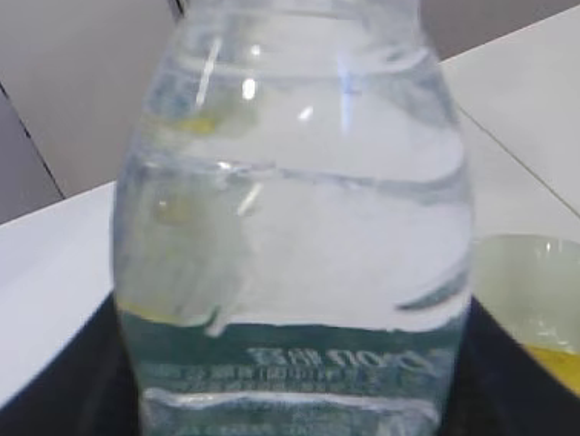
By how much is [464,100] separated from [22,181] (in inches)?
38.02

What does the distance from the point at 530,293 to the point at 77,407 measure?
1.648 ft

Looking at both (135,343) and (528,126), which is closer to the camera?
(135,343)

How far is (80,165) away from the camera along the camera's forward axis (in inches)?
58.56

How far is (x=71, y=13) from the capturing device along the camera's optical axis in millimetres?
1298

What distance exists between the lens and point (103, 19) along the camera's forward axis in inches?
51.67

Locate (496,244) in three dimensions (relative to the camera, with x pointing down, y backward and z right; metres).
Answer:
(0.019, -0.556, 0.151)

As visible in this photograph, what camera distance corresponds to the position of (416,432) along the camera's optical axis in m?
0.087

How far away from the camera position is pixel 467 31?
145.0 cm

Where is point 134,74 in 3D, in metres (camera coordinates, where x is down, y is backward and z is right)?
(-0.267, -1.386, -0.291)

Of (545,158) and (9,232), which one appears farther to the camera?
(9,232)

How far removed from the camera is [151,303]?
8.6 centimetres

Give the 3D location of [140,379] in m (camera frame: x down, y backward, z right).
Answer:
(0.018, -0.088, -0.017)

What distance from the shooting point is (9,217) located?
4.892 ft

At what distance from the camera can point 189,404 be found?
0.083 m

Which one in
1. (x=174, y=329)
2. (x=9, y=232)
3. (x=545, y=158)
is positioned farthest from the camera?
(x=9, y=232)

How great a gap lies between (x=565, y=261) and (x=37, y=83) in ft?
3.586

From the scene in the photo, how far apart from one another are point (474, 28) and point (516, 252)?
39.38 inches

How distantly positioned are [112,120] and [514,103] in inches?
34.83

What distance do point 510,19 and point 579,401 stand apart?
1.483 m

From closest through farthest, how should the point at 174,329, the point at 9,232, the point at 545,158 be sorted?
the point at 174,329 → the point at 545,158 → the point at 9,232

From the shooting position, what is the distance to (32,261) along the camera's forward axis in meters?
0.795
